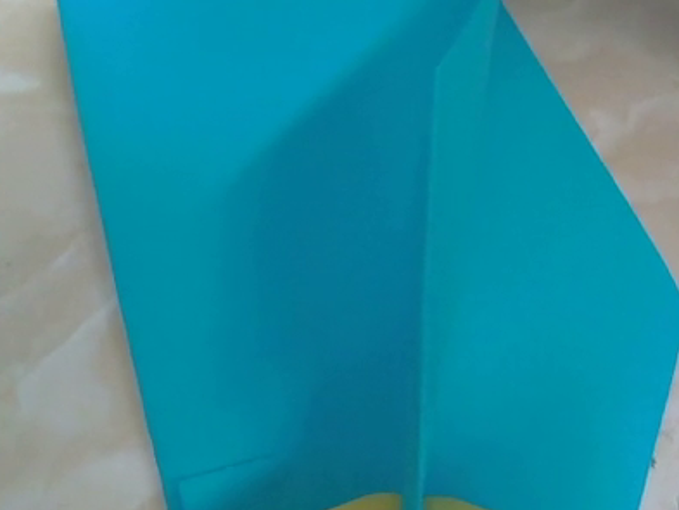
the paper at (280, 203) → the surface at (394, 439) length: 46 mm
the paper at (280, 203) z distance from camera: 123 mm
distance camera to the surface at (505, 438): 107 mm
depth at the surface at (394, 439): 106 mm
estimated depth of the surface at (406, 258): 119 mm
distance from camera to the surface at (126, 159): 126 mm
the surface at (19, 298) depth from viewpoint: 117 mm
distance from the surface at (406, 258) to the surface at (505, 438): 35 mm
